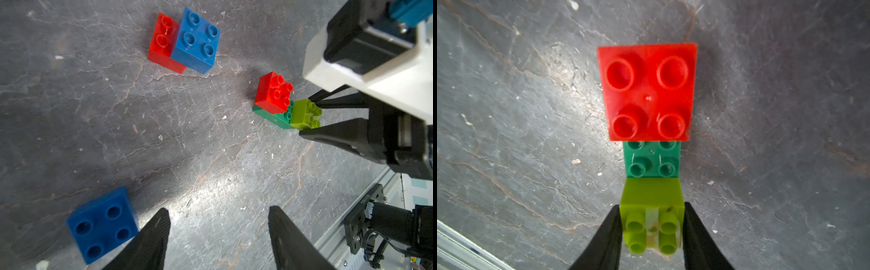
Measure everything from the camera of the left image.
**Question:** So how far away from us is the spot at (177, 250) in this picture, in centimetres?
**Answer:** 14.1 centimetres

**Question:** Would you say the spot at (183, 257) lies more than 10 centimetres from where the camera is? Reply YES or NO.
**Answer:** YES

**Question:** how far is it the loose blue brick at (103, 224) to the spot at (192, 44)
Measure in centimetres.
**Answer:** 12.9 centimetres

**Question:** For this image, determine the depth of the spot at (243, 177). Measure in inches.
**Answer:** 7.1 inches

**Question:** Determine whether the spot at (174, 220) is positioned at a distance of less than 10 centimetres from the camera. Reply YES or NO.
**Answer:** NO

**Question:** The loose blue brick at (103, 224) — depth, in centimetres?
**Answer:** 9.8 centimetres

